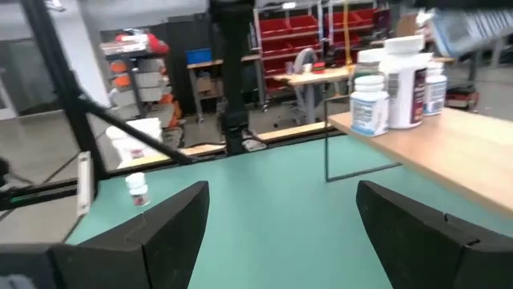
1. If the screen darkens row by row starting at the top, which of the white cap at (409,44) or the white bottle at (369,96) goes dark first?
the white cap
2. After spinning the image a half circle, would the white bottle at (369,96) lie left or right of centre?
left
